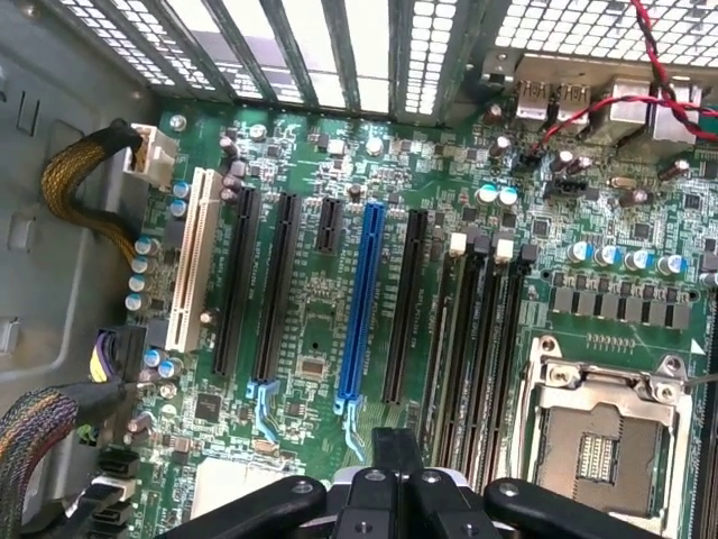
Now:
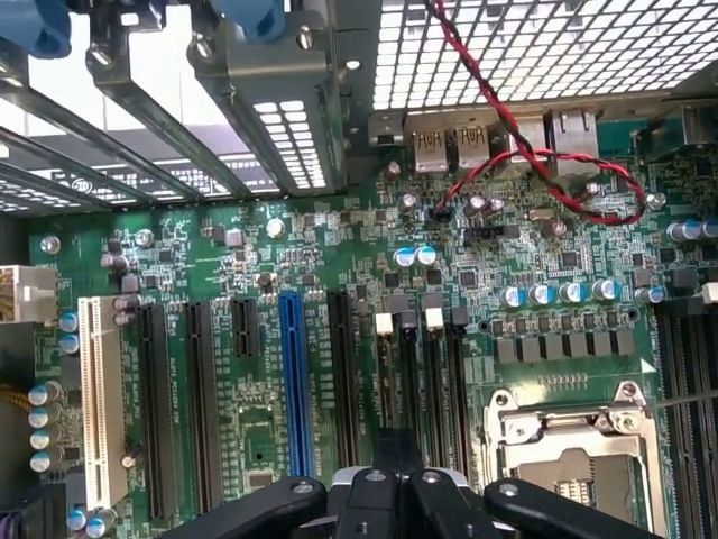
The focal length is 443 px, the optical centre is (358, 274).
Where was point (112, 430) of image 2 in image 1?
[198, 288]
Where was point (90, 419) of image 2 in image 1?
[183, 272]
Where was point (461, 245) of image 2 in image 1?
[541, 196]
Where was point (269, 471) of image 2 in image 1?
[321, 360]
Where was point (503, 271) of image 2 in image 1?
[575, 228]
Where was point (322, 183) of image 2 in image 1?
[429, 110]
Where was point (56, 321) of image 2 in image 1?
[169, 189]
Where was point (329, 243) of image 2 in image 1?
[419, 169]
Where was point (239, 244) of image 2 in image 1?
[340, 153]
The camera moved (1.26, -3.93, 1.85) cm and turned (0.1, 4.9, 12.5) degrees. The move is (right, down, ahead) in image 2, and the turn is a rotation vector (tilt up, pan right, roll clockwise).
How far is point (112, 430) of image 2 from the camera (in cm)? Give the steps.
Same point in image 1: (198, 288)
Lens distortion: small
With the camera's turn undone = (198, 288) rotated by (-0.1, -4.9, -12.5) degrees = (161, 329)
Disparity in y = 329 - 430 = -101 px
Pixels from centre = 329 - 274 = 55 px
Depth = (focal length · move down - pixels from centre · move ahead) / disparity = (443 · (-3.93) - 55 · 1.85) / (-101) = (-1740.99 - 101.75) / (-101) = -1842.74 / (-101) = 18.2 cm
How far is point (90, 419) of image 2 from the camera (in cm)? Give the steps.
Same point in image 1: (183, 272)
Lens distortion: small
With the camera's turn undone = (183, 272) rotated by (-0.1, -4.9, -12.5) degrees = (142, 316)
Disparity in y = 316 - 419 = -103 px
Pixels from centre = 316 - 274 = 42 px
Depth = (focal length · move down - pixels from centre · move ahead) / disparity = (443 · (-3.93) - 42 · 1.85) / (-103) = (-1740.99 - 77.7) / (-103) = -1818.69 / (-103) = 17.7 cm
